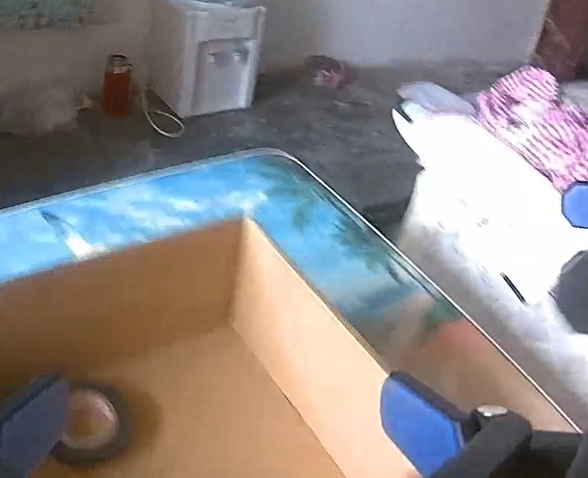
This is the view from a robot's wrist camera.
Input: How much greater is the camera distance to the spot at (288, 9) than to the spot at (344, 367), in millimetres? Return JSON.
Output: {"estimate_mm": 1565}
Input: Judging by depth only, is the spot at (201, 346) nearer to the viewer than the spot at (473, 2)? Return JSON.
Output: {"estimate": true}
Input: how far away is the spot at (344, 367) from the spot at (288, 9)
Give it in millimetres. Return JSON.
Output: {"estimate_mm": 1817}
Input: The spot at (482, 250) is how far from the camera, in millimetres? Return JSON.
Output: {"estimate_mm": 700}
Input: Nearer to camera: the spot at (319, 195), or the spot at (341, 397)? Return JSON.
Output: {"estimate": "spot at (341, 397)"}
